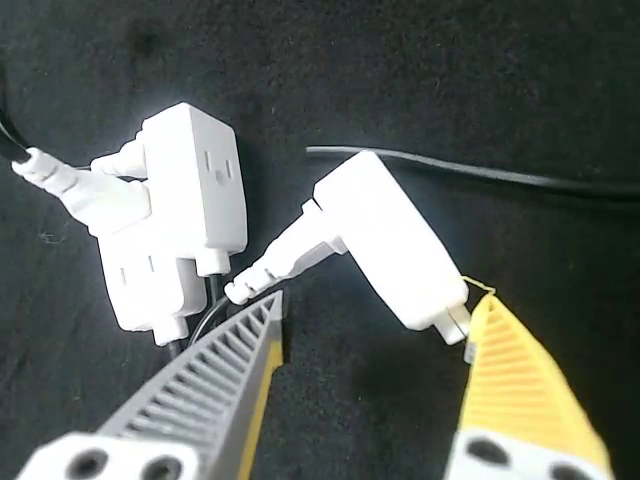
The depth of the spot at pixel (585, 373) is 4.9 in.
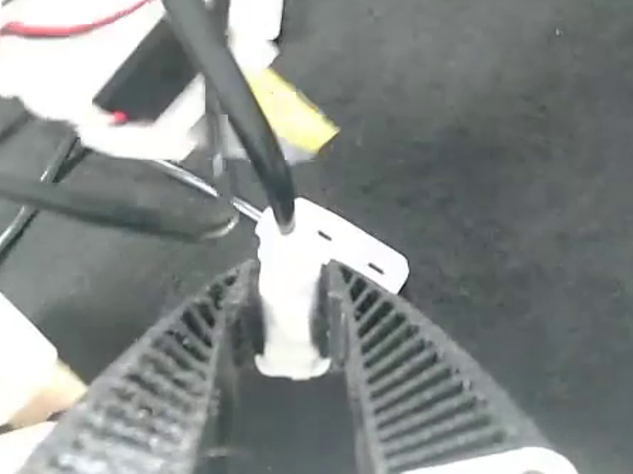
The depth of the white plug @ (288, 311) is 4.9 in.
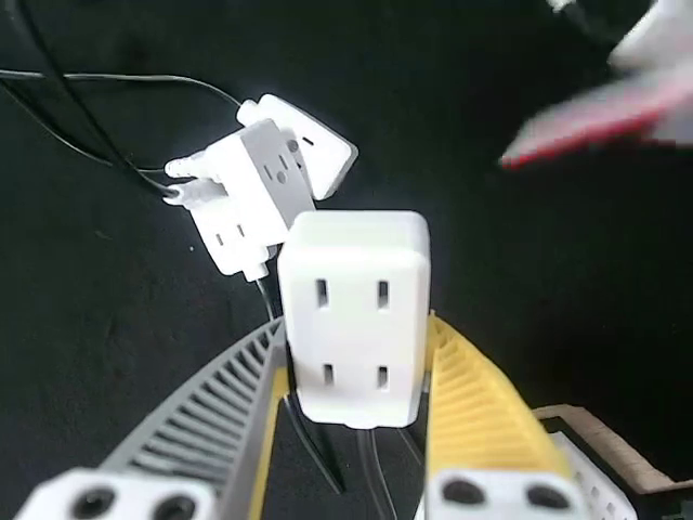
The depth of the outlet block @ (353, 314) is 4.4 in.
